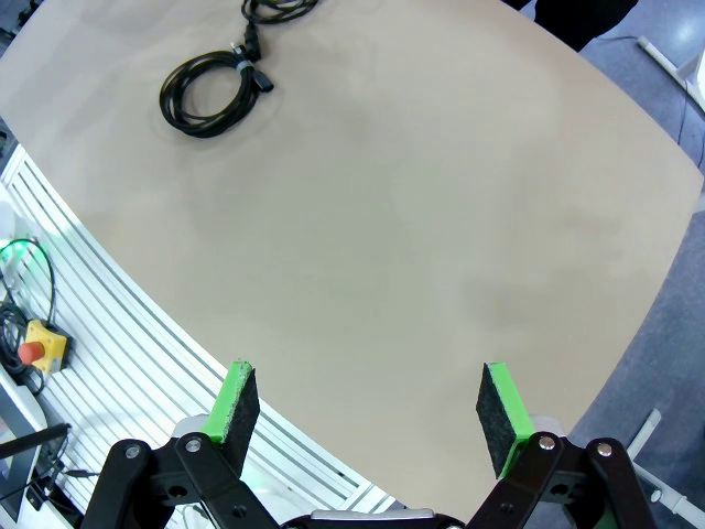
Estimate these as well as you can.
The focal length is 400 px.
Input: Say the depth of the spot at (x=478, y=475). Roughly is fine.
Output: around 0.41 meters
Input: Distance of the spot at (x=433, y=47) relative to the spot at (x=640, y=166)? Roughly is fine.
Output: around 0.31 meters
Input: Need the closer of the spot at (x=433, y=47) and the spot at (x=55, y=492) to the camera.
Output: the spot at (x=433, y=47)
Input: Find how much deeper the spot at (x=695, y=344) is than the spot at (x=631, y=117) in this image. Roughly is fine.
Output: around 0.77 meters
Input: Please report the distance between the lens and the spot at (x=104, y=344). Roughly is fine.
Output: around 0.60 meters
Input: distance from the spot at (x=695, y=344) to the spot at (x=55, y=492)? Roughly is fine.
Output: around 2.13 meters
